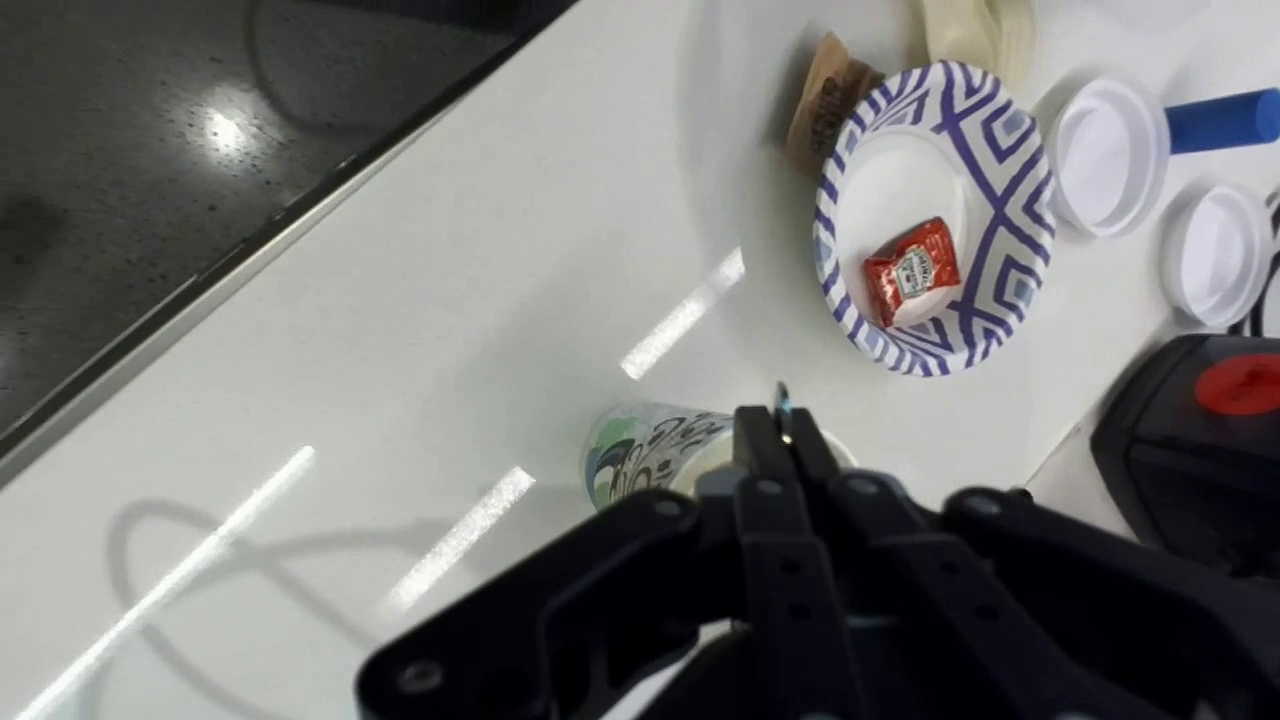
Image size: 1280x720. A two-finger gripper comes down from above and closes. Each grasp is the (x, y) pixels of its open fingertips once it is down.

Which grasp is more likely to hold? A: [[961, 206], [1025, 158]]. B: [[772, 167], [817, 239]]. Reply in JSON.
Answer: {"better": "A", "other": "off_balance"}

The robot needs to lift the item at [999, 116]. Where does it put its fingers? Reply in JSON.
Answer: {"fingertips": [[849, 384], [870, 236]]}

